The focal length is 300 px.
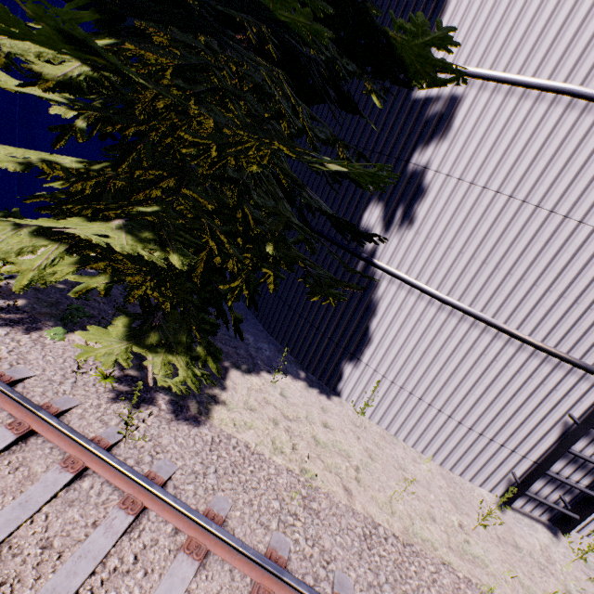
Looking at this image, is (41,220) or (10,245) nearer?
(41,220)

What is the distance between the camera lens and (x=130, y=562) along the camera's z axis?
2.69m

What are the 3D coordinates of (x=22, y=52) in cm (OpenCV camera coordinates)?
(-308, -274, 333)

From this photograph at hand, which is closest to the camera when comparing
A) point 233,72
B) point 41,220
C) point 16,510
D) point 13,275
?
point 16,510

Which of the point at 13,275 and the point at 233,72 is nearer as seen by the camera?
the point at 233,72

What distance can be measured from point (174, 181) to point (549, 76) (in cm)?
573

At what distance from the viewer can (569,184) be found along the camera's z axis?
4.00 metres

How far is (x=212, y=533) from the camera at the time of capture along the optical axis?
114 inches

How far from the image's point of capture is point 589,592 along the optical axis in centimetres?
434

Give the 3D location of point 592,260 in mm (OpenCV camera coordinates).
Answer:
(4036, -501, 4055)

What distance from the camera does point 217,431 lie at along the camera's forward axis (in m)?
4.36

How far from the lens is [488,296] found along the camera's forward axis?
4.65m

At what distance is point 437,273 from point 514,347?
162 centimetres

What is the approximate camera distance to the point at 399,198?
5.11m

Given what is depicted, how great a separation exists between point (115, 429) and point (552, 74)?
23.7ft

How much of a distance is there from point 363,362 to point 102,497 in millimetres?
4396

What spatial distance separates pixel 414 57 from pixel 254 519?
21.4 ft

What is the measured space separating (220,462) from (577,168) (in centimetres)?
611

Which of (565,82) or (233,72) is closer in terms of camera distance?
(565,82)

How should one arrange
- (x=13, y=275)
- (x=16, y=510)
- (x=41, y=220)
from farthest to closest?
(x=13, y=275)
(x=41, y=220)
(x=16, y=510)

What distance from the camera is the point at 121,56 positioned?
4.31m

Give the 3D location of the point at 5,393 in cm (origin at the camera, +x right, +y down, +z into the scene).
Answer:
(-328, 109, 333)

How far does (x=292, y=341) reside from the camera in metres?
6.87
